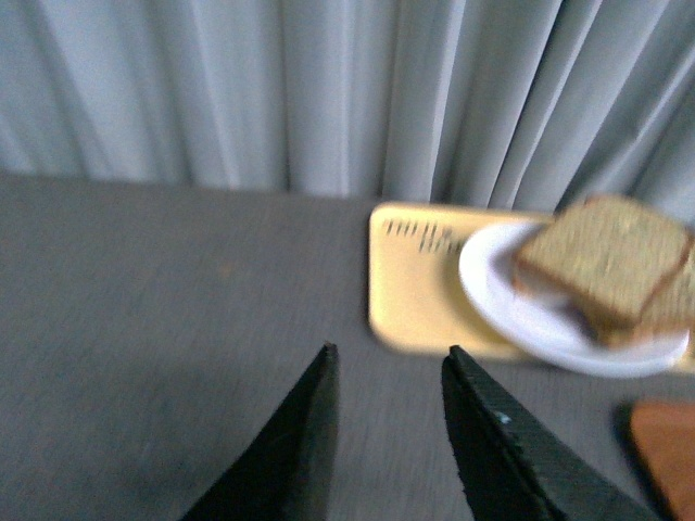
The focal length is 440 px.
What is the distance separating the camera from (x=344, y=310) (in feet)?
1.37

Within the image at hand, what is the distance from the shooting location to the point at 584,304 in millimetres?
390

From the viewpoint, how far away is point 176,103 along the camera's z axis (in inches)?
20.92

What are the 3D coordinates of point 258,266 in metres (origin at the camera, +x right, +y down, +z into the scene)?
(-0.095, 0.000, 0.467)

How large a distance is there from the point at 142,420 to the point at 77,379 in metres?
0.07

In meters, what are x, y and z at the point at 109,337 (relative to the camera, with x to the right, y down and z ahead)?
(-0.207, 0.061, 0.374)

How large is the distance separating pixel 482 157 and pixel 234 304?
1.143 ft

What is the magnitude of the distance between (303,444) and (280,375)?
0.29m

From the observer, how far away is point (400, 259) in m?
0.49

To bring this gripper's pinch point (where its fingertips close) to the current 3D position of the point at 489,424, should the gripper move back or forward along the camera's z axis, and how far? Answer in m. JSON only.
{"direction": "back", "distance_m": 0.030}

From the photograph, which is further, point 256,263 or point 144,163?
point 144,163

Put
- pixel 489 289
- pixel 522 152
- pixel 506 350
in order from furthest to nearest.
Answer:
pixel 522 152 → pixel 489 289 → pixel 506 350

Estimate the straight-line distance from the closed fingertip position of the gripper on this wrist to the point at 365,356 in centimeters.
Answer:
27.7

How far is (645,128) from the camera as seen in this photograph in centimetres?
49.8

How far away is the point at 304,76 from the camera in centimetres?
48.6

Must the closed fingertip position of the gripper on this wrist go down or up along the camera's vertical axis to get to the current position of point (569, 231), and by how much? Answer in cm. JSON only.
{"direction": "up", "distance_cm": 5.7}

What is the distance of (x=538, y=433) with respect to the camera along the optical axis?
0.07 meters

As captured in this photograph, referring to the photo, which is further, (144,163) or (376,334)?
(144,163)

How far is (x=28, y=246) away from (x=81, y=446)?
281 millimetres

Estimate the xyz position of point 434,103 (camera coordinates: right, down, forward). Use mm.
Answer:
(98, -182, 483)

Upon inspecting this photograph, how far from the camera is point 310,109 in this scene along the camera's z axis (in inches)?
19.94

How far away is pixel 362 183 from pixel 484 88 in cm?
19.1

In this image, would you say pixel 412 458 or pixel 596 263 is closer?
pixel 412 458

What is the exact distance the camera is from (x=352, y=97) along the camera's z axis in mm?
506

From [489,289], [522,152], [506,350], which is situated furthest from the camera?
[522,152]

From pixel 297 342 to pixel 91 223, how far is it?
1.042 feet

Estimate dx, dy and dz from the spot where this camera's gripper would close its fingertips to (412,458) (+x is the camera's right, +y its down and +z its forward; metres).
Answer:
(0.036, 0.110, 0.194)
